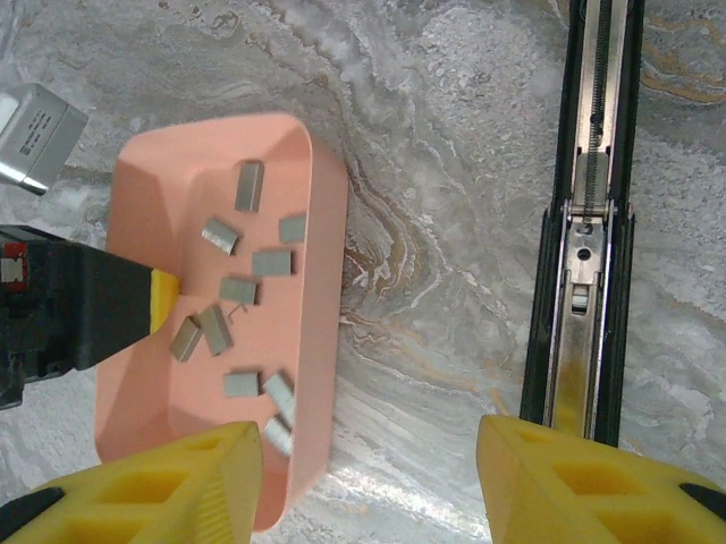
pre-approach end effector alignment for the stapler located at (584,227) = 0.074 metres right, 0.022 metres up.
pre-approach end effector alignment for the tray located at (148,181) = 0.124 metres left, 0.012 metres up.
fingertip-to-staples located at (272,263) lateral offset = 0.049 metres left.
remaining stroke from the jaw tips to the tray located at (148,181) = 0.181 metres.
forward gap from fingertips along the gripper's pointing direction to the stapler located at (584,227) = 0.072 metres.
the staples located at (272,263) forward offset from the jaw tips along the gripper's pointing direction = 0.146 metres.
